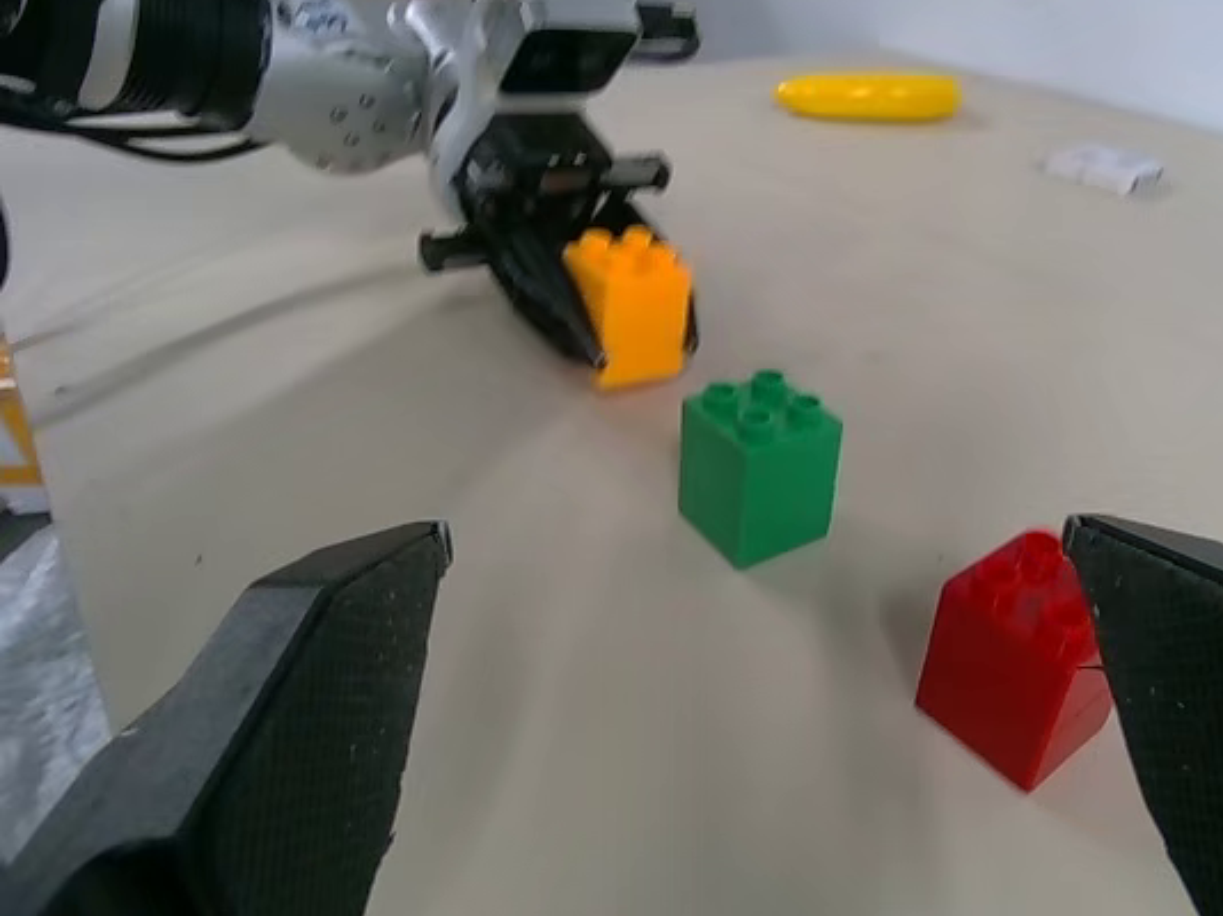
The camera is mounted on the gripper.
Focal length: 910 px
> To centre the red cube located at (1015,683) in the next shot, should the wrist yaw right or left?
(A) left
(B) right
(B)
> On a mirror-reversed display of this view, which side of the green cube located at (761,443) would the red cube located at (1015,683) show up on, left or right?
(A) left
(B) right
(A)
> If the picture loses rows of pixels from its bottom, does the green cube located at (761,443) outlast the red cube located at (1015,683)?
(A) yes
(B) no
(A)
